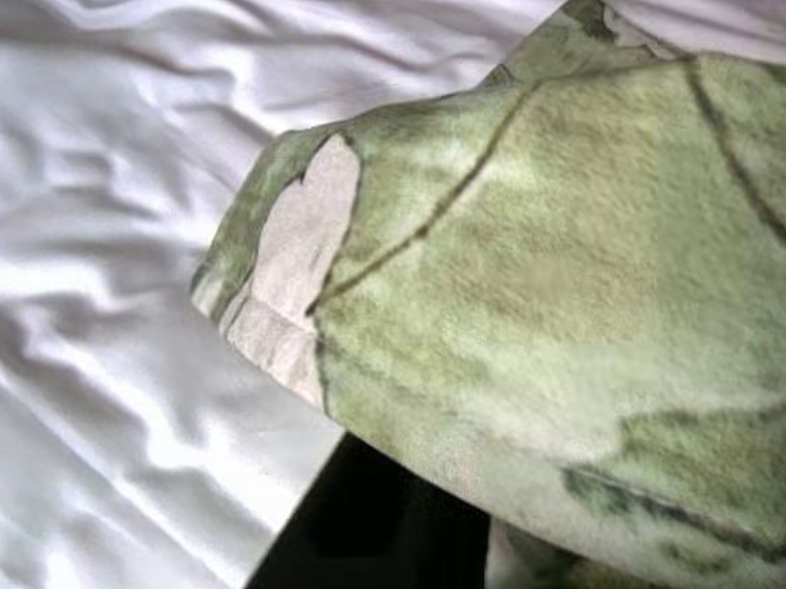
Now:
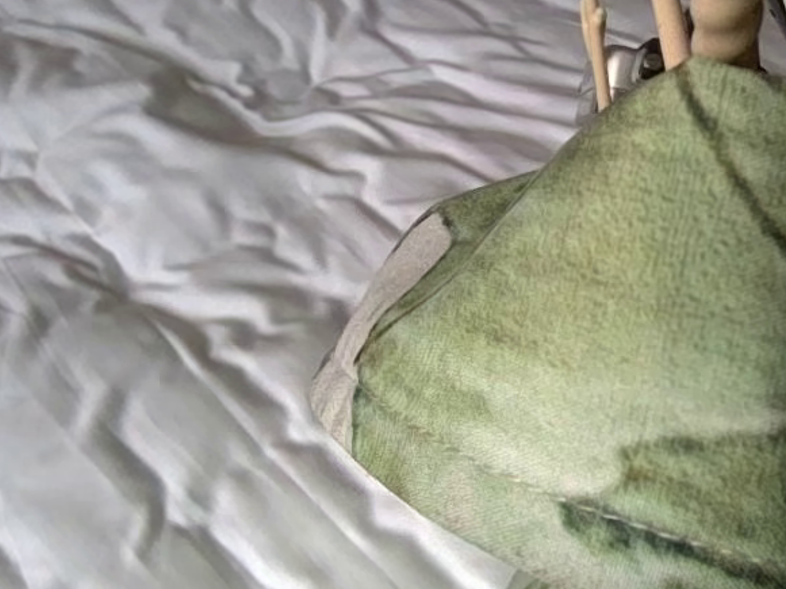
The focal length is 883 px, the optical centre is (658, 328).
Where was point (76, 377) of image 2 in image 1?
out of view
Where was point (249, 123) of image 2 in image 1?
[63, 14]
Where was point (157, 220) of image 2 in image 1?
out of view
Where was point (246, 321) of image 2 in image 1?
[78, 297]
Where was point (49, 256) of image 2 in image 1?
out of view
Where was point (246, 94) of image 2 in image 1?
out of view
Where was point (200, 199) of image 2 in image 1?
out of view
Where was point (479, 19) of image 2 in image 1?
out of view
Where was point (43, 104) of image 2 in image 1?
out of view
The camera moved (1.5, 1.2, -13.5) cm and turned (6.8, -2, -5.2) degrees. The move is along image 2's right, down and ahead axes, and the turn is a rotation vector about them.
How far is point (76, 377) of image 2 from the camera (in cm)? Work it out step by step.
Match in image 1: out of view, so can't triangulate
Depth ≈ 42.9 cm
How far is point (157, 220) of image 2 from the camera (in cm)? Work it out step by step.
Match in image 1: out of view, so can't triangulate
Depth ≈ 49.5 cm
